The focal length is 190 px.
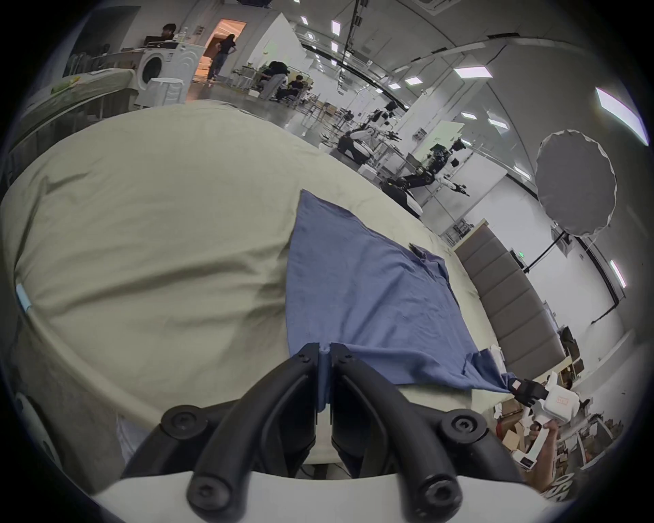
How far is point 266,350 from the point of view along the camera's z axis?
193 millimetres

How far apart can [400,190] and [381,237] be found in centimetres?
230.6

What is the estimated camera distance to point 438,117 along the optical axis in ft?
13.717

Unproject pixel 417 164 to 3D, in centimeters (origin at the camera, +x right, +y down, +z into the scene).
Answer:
(172.5, -186.3, 313.8)

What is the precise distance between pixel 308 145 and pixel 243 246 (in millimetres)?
813

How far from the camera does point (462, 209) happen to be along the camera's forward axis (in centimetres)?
247.0

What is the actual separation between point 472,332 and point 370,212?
0.629 metres

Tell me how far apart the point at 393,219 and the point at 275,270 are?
689mm

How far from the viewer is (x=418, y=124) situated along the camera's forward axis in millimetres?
4491

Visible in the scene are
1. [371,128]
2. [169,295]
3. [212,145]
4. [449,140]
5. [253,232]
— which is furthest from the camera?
[371,128]

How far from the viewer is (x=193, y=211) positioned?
0.797 ft

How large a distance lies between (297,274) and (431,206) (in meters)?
3.707

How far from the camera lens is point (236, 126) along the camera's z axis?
0.560m

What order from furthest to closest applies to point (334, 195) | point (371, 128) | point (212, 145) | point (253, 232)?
point (371, 128) → point (334, 195) → point (212, 145) → point (253, 232)

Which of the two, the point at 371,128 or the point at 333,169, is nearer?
the point at 333,169

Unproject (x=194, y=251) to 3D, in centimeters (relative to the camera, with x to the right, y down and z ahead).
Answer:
(-16.7, -1.4, 20.8)

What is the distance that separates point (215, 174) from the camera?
325 mm

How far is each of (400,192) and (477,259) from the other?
1.630 m

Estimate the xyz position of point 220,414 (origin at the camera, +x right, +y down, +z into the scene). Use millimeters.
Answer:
(-41, 59, 52)

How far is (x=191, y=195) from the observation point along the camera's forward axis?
258mm

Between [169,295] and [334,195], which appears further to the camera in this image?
[334,195]

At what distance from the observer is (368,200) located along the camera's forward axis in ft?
2.518

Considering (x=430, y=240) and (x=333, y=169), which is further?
(x=430, y=240)
